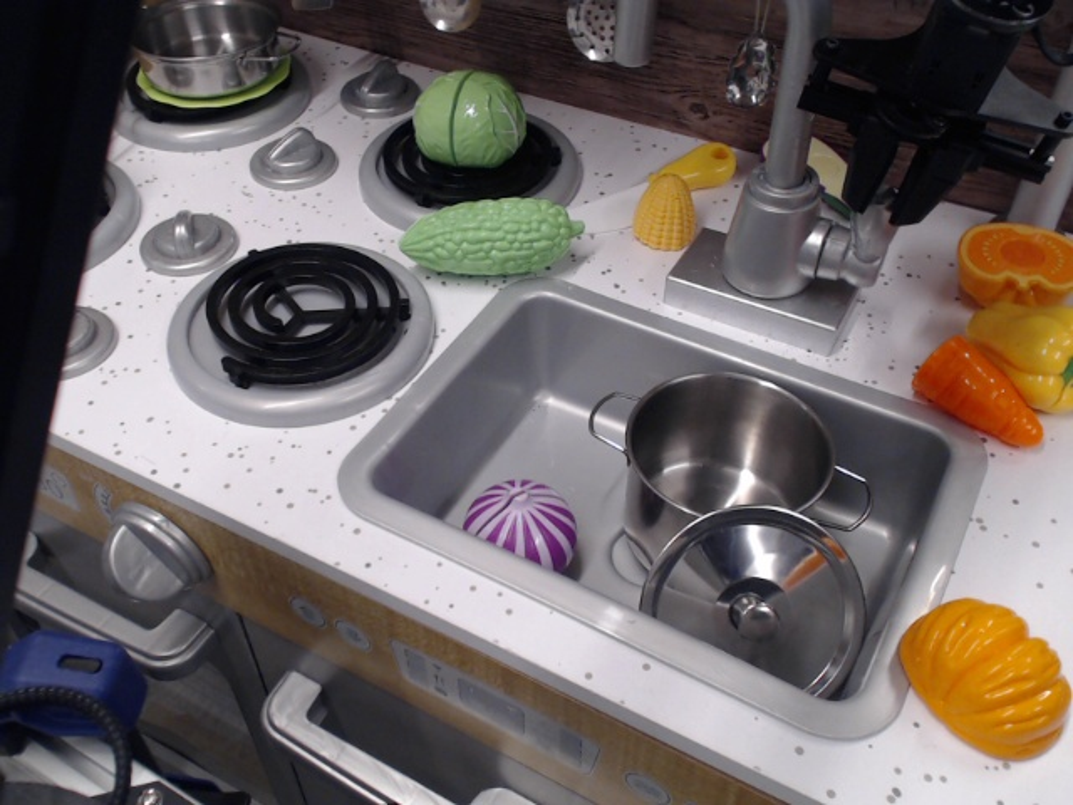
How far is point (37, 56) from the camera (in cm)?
11.6
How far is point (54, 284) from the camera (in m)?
0.13
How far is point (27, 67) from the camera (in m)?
0.12
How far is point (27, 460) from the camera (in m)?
0.14
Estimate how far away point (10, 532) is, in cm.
14.7
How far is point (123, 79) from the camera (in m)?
0.12
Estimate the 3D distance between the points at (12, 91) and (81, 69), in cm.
0.8
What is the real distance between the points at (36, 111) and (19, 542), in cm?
6.4
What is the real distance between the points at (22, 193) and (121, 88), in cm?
1.7
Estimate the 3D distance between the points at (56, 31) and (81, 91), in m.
0.008
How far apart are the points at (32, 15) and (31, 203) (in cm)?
2.2
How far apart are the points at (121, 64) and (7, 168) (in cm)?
1.8
